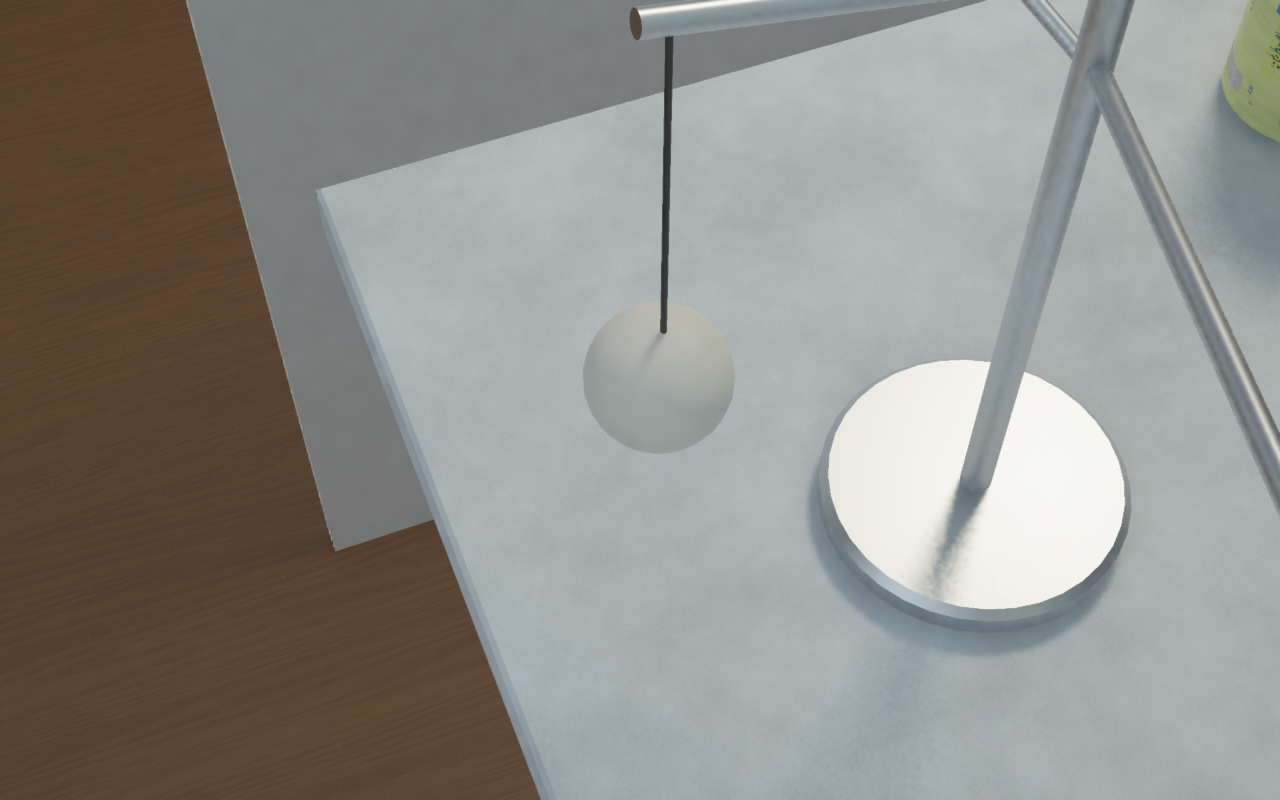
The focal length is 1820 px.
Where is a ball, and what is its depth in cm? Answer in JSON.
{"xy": [658, 378], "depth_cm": 49.1}
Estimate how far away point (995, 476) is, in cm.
63.3
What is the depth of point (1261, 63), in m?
0.72
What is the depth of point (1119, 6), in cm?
44.6
